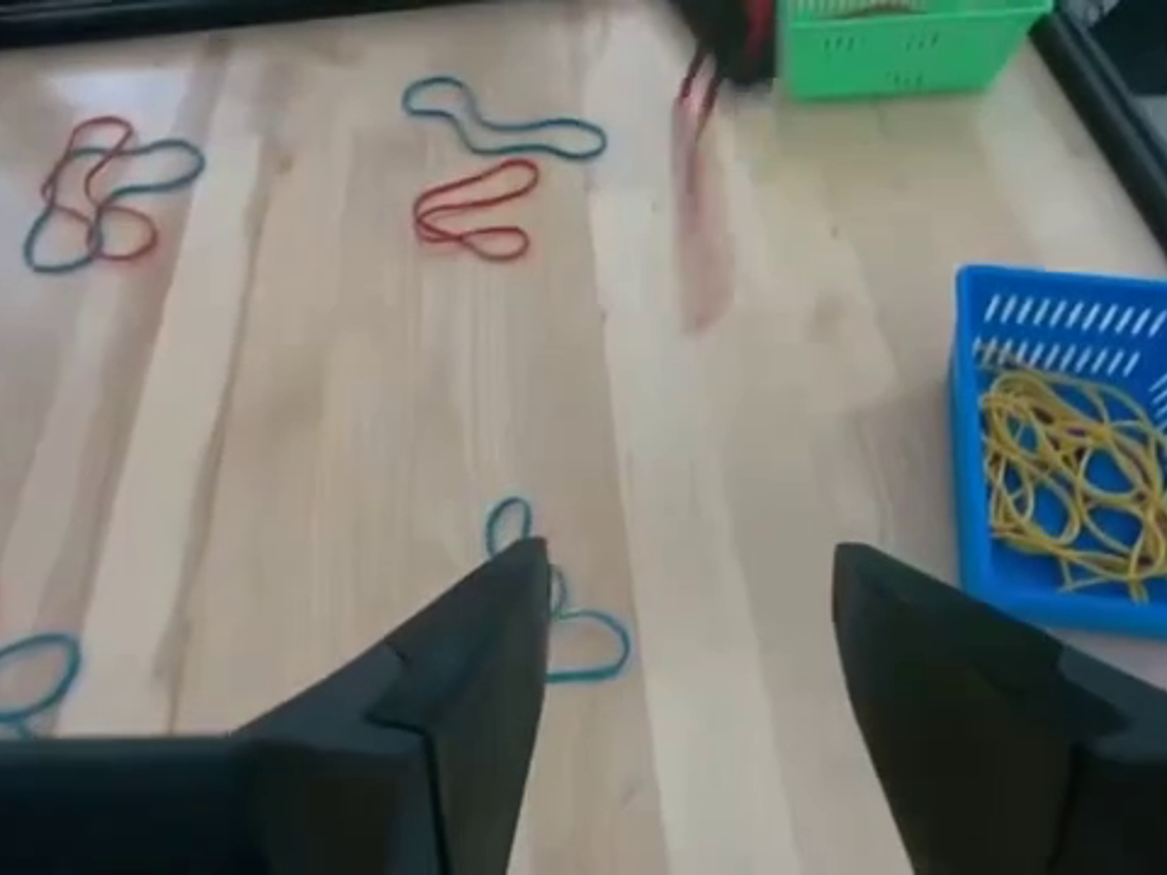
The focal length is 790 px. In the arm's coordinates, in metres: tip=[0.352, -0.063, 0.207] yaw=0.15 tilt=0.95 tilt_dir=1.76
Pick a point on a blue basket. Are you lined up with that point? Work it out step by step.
Blue basket: at (1143, 336)
Spot straight below the gripper: (684, 820)
Offset right in the picture ≈ 0.211 m
Offset up in the picture ≈ 0.189 m
Picture right, in the arm's axes = (cos(yaw), sin(yaw)) = (cos(0.15), sin(0.15)) = (0.989, 0.149)
Picture up, in the arm's axes = (-sin(yaw), cos(yaw)) = (-0.149, 0.989)
Move = offset right × picture right + offset up × picture up = 0.211 × (0.989, 0.149) + 0.189 × (-0.149, 0.989) = (0.181, 0.218) m
Goal = tip + move = (0.352, -0.063) + (0.181, 0.218) = (0.533, 0.155) m
Length of the move = √(0.181² + 0.218²) = 0.283 m
Lined up (within 0.02 m)? 0.283 ≥ 0.02, so no
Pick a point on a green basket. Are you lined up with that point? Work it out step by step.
Green basket: at (864, 47)
Spot straight below the gripper: (684, 820)
Offset right in the picture ≈ 0.120 m
Offset up in the picture ≈ 0.400 m
Picture right, in the arm's axes = (cos(yaw), sin(yaw)) = (cos(0.15), sin(0.15)) = (0.989, 0.149)
Picture up, in the arm's axes = (-sin(yaw), cos(yaw)) = (-0.149, 0.989)
Move = offset right × picture right + offset up × picture up = 0.120 × (0.989, 0.149) + 0.400 × (-0.149, 0.989) = (0.059, 0.413) m
Goal = tip + move = (0.352, -0.063) + (0.059, 0.413) = (0.411, 0.350) m
Length of the move = √(0.059² + 0.413²) = 0.417 m
Lined up (within 0.02 m)? 0.417 ≥ 0.02, so no
